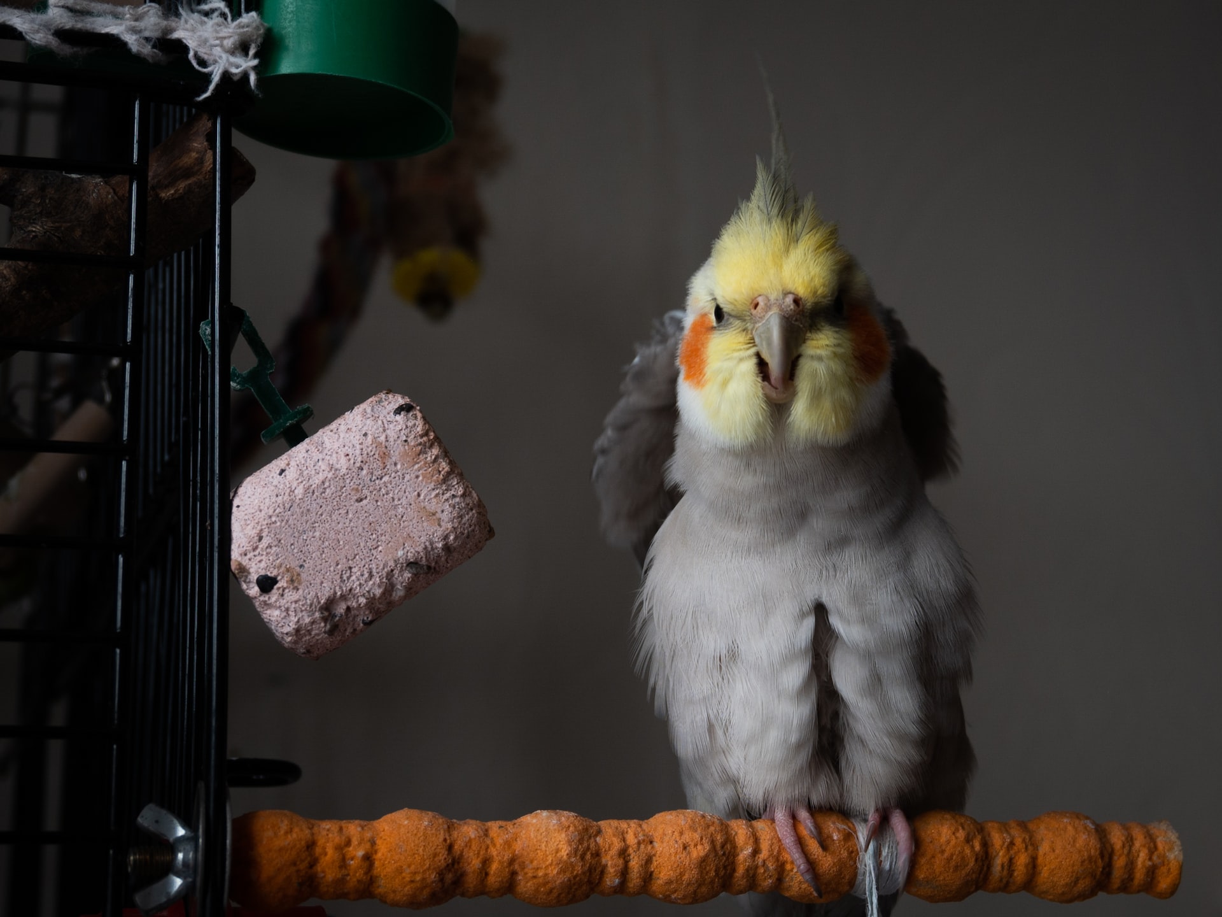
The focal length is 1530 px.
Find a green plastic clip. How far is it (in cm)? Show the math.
Position in the image: (263, 384)
Edge pixels: (210, 319), (298, 442)
Span in the image = √((298 - 210)² + (442 - 319)²) = 151 px
Physical span ≈ 3.1 cm
Depth = focal length · physical span / span in the image = 1530 · 3.1 / 151 = 31.4 cm
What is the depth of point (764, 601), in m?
0.376
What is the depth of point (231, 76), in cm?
30.4
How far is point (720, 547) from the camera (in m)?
0.386
